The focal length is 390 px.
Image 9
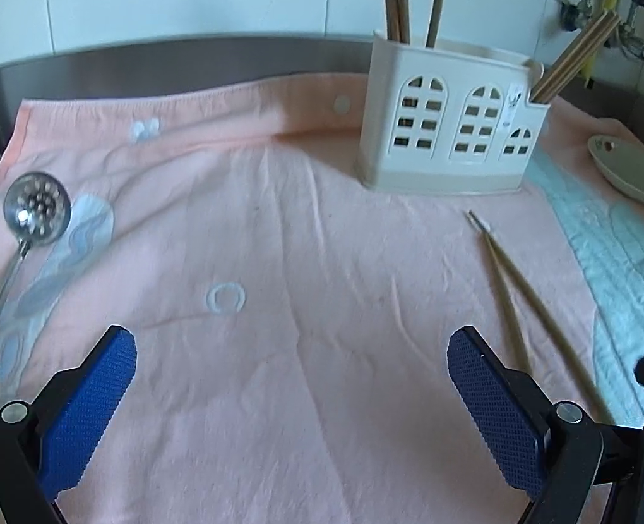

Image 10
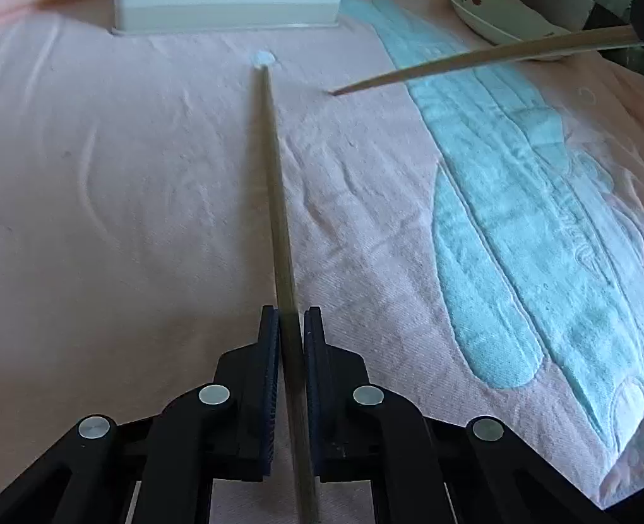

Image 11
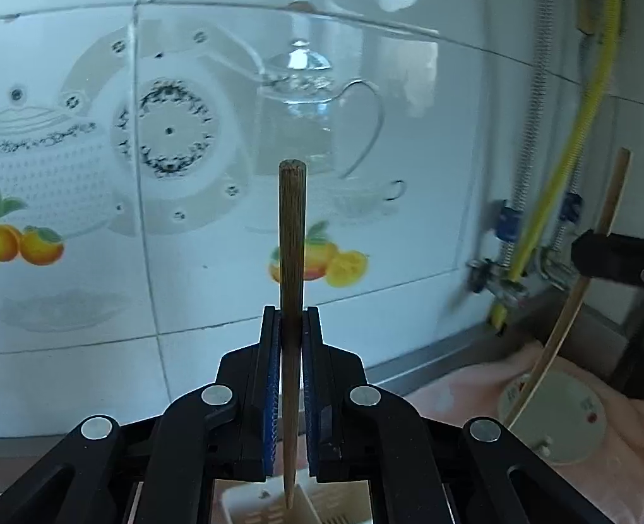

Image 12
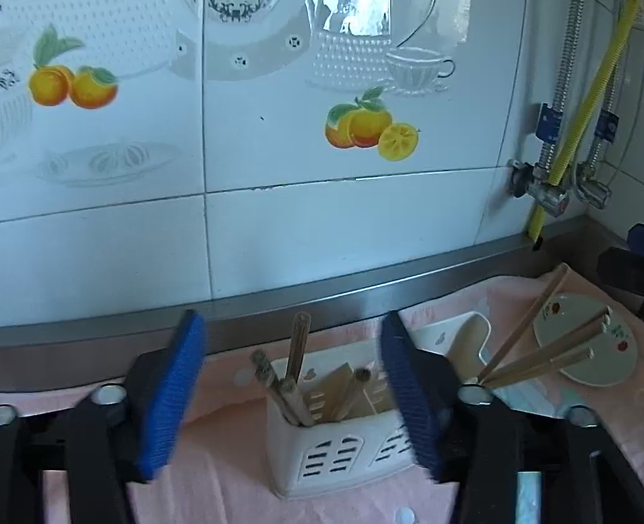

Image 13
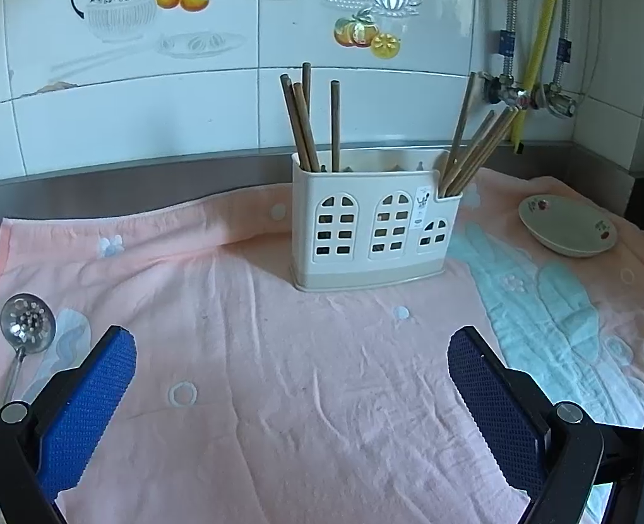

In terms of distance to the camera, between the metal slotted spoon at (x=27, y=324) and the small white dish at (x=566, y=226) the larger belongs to the small white dish.
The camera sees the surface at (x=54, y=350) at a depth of 0.320 meters.
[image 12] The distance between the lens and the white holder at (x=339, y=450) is 0.262 meters.
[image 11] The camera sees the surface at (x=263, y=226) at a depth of 0.300 meters.
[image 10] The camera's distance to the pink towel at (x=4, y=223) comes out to 0.123 meters.
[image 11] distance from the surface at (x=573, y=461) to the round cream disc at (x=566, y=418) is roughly 0.078 meters
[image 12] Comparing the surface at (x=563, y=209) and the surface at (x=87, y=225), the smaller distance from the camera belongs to the surface at (x=87, y=225).
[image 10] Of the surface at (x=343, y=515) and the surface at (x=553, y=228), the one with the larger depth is the surface at (x=553, y=228).
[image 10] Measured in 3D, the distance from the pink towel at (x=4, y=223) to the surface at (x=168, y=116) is 0.100 meters.
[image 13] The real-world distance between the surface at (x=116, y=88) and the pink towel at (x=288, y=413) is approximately 0.409 meters.
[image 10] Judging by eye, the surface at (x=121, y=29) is 0.220 meters from the camera.
